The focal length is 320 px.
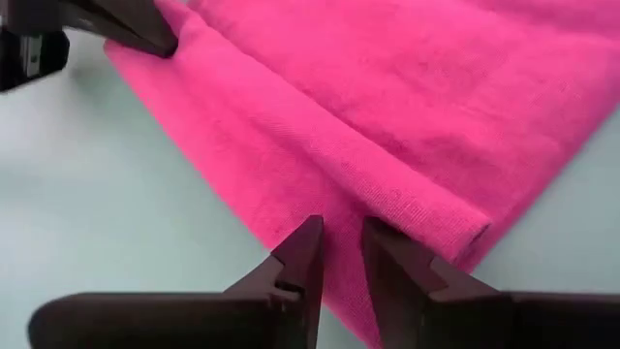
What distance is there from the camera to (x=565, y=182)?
111 mm

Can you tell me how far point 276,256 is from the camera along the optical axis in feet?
0.244

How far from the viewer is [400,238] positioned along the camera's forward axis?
8.5cm

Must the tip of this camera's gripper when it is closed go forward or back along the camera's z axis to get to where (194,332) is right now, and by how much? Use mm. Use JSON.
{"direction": "back", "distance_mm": 75}

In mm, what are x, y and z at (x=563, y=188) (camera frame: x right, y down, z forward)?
(89, 4, 111)

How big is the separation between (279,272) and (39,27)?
8.76 inches

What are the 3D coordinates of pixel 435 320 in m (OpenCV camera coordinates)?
(0.023, 0.027, 0.058)

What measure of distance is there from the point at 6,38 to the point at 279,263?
251 millimetres

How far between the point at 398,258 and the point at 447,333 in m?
0.022

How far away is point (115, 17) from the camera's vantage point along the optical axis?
0.582 feet

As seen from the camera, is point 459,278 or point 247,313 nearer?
point 247,313

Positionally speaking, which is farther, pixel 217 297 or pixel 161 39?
pixel 161 39

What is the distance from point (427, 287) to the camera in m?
0.061

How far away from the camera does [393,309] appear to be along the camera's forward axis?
0.261 feet

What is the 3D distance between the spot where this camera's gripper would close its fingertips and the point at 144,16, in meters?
0.171

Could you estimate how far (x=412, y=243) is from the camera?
0.082m

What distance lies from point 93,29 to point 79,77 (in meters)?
0.076

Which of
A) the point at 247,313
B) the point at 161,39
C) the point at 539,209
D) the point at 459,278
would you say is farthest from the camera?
the point at 161,39

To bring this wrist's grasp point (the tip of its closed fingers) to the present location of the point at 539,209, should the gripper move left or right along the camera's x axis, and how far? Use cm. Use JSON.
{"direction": "right", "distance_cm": 7.1}

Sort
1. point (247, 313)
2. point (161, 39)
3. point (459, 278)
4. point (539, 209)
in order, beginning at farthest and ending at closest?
point (161, 39) → point (539, 209) → point (459, 278) → point (247, 313)

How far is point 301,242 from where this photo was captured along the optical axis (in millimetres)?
82

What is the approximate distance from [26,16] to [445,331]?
0.252 meters

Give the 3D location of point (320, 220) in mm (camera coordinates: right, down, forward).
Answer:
(2, 14, 101)

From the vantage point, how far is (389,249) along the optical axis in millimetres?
80

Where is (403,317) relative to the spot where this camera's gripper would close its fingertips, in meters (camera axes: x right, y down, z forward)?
(0.010, 0.015, -0.036)

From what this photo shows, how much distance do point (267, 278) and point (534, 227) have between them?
10.0cm
